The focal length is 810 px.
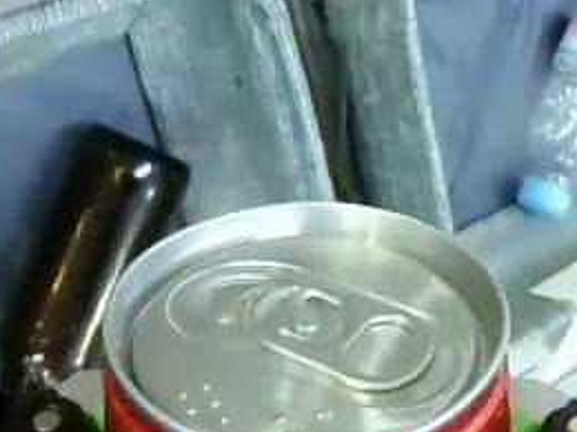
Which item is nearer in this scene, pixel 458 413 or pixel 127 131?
pixel 458 413

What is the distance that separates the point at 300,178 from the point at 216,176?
66 millimetres

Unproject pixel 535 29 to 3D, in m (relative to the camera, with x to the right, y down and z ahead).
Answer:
(0.156, -0.114, 0.480)

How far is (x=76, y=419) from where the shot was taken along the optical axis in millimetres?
111

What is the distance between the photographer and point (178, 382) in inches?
4.05

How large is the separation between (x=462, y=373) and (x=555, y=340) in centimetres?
36.0

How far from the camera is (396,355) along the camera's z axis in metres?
0.106

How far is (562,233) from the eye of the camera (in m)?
0.501

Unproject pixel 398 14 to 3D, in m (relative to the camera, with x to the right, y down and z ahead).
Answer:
(0.047, -0.084, 0.329)

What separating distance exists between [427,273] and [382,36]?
24.5cm

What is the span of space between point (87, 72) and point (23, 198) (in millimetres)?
68

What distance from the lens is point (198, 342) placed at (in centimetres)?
10.9

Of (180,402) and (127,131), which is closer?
(180,402)

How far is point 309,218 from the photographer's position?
0.417 ft

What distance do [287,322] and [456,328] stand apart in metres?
0.023

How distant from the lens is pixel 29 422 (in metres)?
0.111

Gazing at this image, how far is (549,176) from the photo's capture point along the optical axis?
0.505m

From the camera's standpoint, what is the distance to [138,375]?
4.10 inches

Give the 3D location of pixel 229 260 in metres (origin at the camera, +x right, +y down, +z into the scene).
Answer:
(-0.009, 0.007, 0.122)

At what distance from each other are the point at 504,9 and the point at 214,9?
21.8 cm
